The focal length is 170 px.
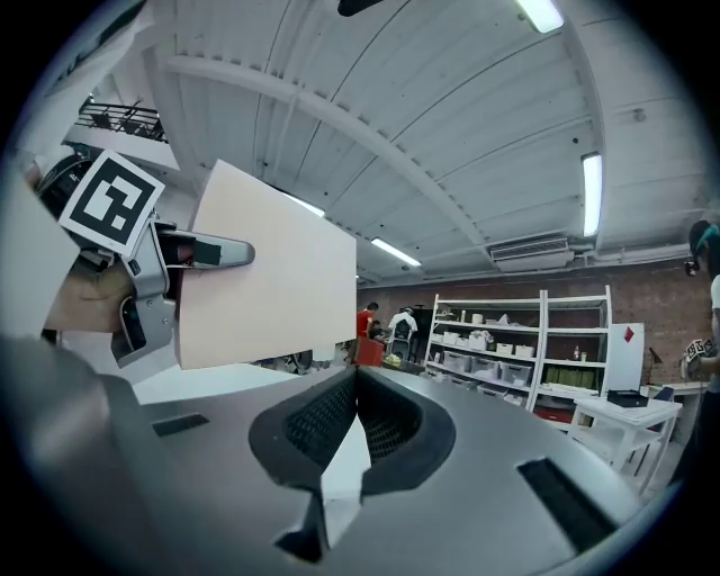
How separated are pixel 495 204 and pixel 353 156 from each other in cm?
200.5

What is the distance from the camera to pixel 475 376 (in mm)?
2307

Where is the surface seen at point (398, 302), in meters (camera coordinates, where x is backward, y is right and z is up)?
(-5.391, 1.311, -0.570)

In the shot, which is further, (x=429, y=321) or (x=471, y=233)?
(x=429, y=321)

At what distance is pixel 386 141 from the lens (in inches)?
59.94

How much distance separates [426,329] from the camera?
3986 mm

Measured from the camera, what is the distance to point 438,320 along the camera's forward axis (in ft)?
11.048

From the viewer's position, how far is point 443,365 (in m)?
2.838

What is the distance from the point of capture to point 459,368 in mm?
2583

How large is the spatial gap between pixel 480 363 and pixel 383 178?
10.688 ft

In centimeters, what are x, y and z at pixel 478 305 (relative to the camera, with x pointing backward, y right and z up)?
(-293.4, 236.9, -41.4)

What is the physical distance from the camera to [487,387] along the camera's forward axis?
2.080 metres

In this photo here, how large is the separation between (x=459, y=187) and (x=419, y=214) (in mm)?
827

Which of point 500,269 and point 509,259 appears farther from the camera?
point 500,269

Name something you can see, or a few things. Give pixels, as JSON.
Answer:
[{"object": "board", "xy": [264, 281]}]

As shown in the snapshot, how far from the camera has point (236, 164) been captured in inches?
85.94

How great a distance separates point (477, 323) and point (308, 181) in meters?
3.762

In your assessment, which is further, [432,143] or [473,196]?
[473,196]
